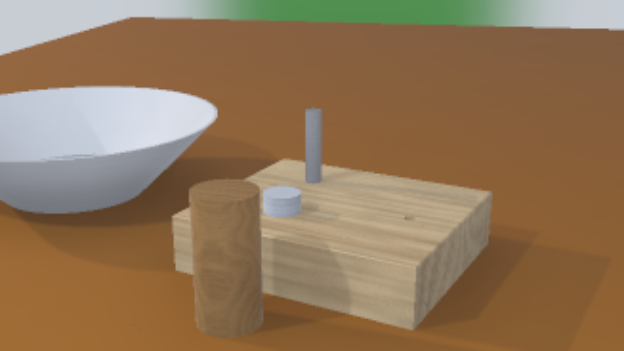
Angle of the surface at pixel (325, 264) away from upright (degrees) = 0 degrees
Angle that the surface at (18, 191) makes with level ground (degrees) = 44 degrees
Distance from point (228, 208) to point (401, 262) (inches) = 3 inches
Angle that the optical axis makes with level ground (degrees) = 18 degrees
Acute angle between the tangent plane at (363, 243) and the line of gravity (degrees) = 90 degrees
